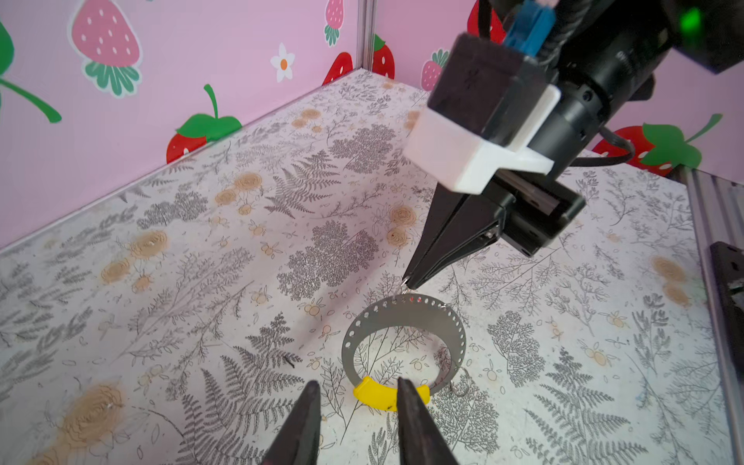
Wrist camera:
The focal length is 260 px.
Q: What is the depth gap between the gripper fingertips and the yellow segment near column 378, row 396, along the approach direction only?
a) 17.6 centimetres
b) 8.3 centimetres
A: b)
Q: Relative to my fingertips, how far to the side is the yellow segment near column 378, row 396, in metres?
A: right by 0.017 metres
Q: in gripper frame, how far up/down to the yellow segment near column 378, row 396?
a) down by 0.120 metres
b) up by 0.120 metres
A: a)
